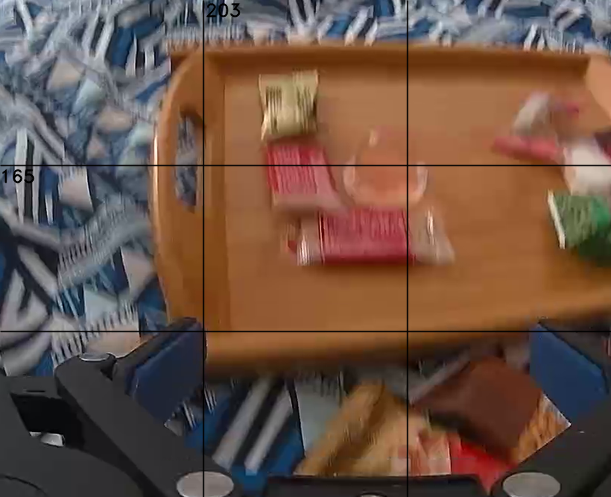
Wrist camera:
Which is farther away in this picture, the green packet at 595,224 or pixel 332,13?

pixel 332,13

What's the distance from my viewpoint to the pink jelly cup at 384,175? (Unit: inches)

~12.9 inches

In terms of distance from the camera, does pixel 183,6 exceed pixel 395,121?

yes

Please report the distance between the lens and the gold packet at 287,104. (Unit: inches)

~13.9 inches

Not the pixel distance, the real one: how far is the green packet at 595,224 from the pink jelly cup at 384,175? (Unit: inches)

~5.0 inches

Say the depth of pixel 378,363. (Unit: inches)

~10.0 inches

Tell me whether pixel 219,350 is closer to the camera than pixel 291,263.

yes

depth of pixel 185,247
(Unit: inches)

~10.4 inches

